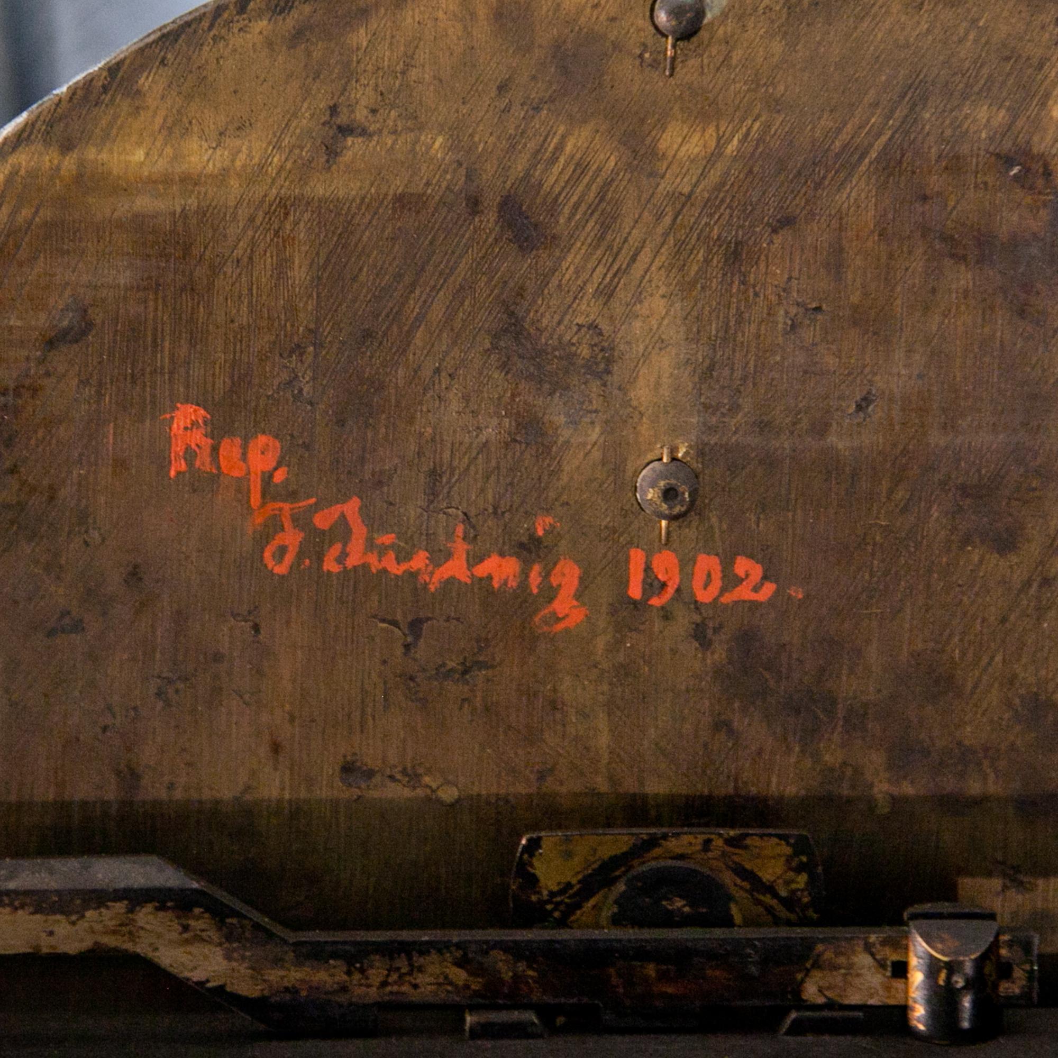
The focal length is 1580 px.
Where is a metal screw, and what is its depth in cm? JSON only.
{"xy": [666, 490], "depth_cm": 24.4}
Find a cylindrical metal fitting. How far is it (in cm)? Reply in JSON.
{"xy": [952, 973], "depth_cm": 23.0}
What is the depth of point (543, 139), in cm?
24.2
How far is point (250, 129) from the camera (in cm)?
24.1
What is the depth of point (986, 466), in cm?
24.5
